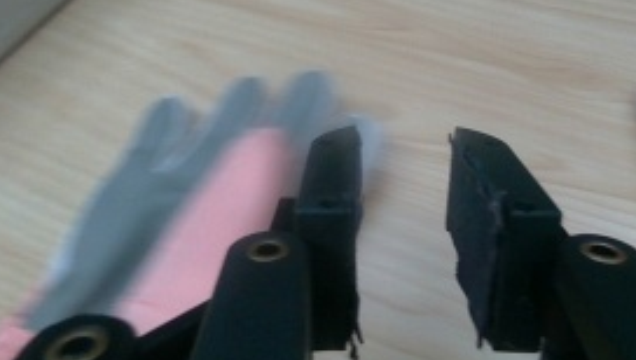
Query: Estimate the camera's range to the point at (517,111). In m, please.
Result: Measured from the camera, the point at (517,111) is 0.26 meters away.
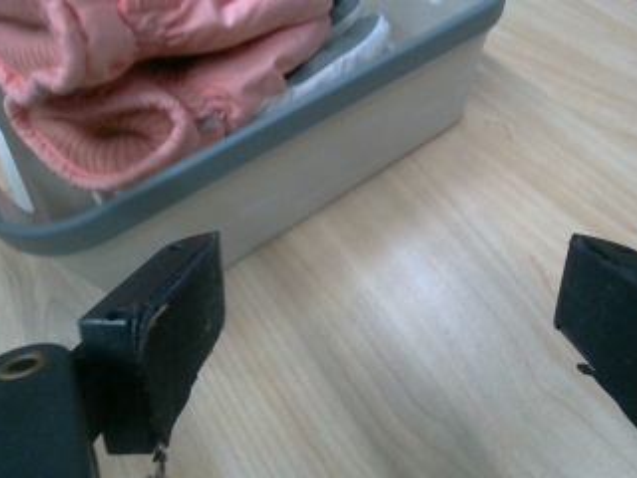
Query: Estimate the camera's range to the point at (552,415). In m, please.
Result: Measured from the camera, the point at (552,415) is 0.18 meters away.
